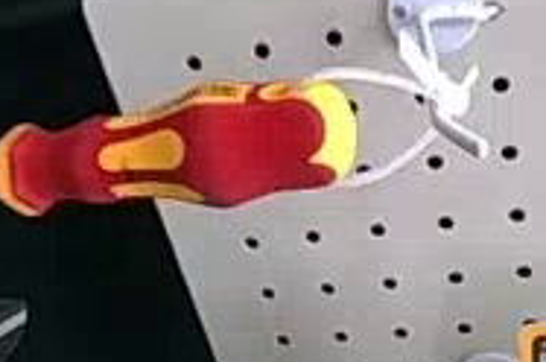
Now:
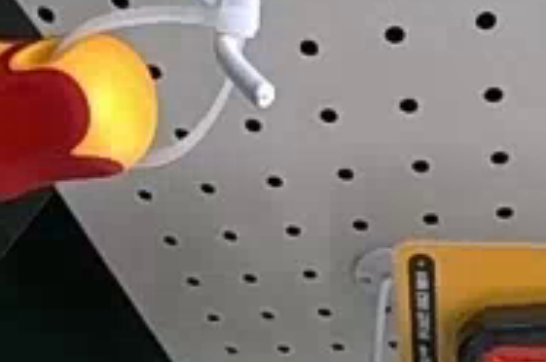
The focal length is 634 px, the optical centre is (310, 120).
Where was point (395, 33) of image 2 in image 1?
[510, 151]
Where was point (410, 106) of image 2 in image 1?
[518, 215]
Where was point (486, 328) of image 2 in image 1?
out of view
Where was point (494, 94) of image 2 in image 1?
out of view
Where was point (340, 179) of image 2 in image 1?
[450, 283]
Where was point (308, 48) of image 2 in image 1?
[434, 163]
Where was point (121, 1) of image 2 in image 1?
hidden
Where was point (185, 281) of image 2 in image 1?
out of view
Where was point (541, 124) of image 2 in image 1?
out of view
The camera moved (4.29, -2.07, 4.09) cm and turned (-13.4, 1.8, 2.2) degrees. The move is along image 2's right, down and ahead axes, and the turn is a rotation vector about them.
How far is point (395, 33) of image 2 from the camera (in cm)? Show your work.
In image 1: (510, 151)
Lens distortion: small
With the camera's turn undone = (510, 151) rotated by (13.4, -1.8, -2.2) degrees = (490, -6)
Disparity in x = 490 - 395 = 95 px
Pixels from centre = 490 - 310 = 180 px
Depth = (focal length * move right - pixels from centre * move ahead) / disparity = (634 * 4.29 - 180 * 4.09) / 95 = (2719.86 - 736.2) / 95 = 1983.66 / 95 = 20.9 cm
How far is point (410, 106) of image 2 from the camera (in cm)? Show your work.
In image 1: (518, 215)
Lens distortion: small
With the camera's turn undone = (518, 215) rotated by (13.4, -1.8, -2.2) degrees = (496, 58)
Disparity in x = 496 - 410 = 86 px
Pixels from centre = 496 - 310 = 186 px
Depth = (focal length * move right - pixels from centre * move ahead) / disparity = (634 * 4.29 - 186 * 4.09) / 86 = (2719.86 - 760.74) / 86 = 1959.12 / 86 = 22.8 cm
